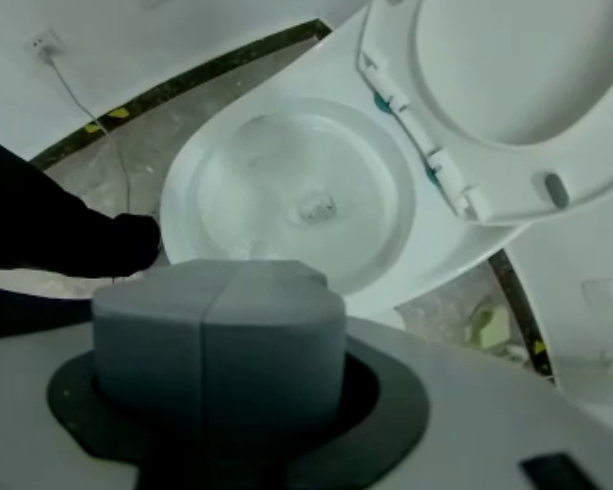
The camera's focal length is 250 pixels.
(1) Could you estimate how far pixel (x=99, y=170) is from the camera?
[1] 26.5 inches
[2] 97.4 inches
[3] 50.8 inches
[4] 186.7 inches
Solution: 1
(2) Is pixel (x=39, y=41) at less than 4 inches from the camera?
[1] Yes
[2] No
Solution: 2
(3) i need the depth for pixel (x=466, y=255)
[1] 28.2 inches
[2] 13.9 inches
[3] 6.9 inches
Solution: 2
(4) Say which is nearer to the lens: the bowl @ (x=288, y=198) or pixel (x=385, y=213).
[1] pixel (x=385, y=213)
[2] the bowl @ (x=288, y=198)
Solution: 1
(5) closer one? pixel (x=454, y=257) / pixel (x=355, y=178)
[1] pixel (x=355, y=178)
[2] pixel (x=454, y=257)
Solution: 2
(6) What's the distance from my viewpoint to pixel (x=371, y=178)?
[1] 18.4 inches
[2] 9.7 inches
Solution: 1
